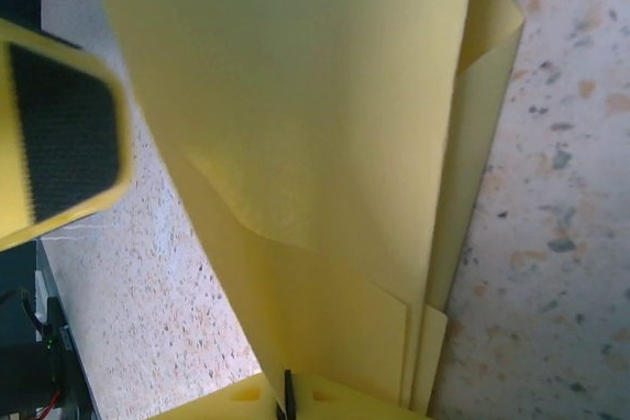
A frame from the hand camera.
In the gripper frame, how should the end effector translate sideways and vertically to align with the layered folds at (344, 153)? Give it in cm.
right 1.1 cm, up 4.9 cm
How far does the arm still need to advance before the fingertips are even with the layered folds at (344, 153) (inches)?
0.6 in
